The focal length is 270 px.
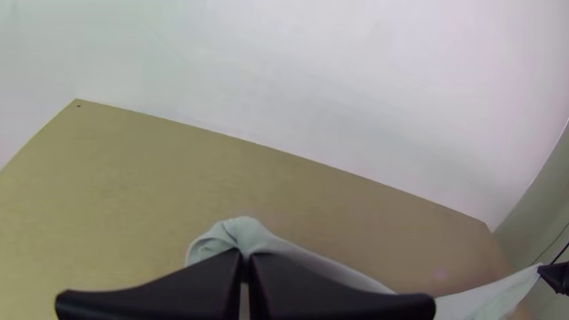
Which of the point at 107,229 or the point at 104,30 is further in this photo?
the point at 104,30

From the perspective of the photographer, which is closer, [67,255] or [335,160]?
[67,255]

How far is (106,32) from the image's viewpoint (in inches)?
13.72

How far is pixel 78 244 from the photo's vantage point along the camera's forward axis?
0.205m

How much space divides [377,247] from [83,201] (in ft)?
1.386

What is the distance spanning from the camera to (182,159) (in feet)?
1.255

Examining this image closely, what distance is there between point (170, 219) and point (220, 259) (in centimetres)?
23.4

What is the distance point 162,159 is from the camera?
14.34 inches

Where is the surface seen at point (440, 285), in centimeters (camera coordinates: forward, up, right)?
(39.2, -21.2, 29.0)

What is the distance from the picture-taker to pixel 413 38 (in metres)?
0.433

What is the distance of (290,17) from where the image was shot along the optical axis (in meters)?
0.395

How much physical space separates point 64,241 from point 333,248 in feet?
1.102

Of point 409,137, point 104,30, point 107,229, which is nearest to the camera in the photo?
point 107,229

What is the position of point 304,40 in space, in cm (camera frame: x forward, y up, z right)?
(42.0, 19.8, 3.8)

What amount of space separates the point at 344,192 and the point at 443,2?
428mm

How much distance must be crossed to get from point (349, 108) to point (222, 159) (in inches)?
10.03

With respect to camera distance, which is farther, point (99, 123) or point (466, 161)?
point (466, 161)

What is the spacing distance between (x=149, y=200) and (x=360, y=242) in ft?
1.009

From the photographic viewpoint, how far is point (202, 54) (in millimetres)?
409

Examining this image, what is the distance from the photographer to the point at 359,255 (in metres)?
0.372

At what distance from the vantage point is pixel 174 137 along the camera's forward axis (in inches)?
16.39

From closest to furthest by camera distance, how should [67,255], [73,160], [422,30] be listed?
[67,255] < [73,160] < [422,30]

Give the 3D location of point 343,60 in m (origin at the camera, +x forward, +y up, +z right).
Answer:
(0.448, 0.173, 0.107)
